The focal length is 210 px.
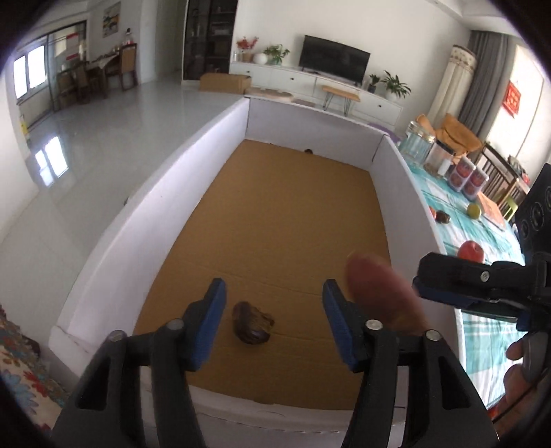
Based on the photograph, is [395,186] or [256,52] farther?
[256,52]

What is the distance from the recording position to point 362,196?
0.355 metres

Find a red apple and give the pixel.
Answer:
(471,250)

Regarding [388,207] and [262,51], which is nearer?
[388,207]

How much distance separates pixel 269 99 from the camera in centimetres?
35.7

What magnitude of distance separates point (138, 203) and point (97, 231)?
3.626 feet

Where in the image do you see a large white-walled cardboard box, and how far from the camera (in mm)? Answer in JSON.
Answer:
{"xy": [396, 179], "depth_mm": 299}

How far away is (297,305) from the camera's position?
0.699ft

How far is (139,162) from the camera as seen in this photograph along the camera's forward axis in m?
1.256

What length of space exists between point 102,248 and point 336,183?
355 mm

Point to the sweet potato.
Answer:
[379, 293]

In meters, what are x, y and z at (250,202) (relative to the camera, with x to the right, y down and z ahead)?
(-0.031, -0.037, 0.299)

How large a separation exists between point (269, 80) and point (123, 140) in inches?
75.88

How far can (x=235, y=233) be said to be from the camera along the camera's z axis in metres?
0.260

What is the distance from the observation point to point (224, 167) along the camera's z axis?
0.339m

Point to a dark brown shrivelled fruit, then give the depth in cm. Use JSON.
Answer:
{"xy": [252, 323], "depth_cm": 18.0}

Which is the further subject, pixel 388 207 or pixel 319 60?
pixel 319 60

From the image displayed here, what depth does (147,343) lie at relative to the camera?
0.066m

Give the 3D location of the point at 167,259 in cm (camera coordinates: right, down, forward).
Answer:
(-11.9, 3.6, 22.0)

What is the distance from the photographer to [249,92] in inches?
86.70

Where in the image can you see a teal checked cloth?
(482, 227)

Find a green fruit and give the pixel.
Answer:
(474, 210)

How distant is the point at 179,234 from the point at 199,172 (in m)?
0.082
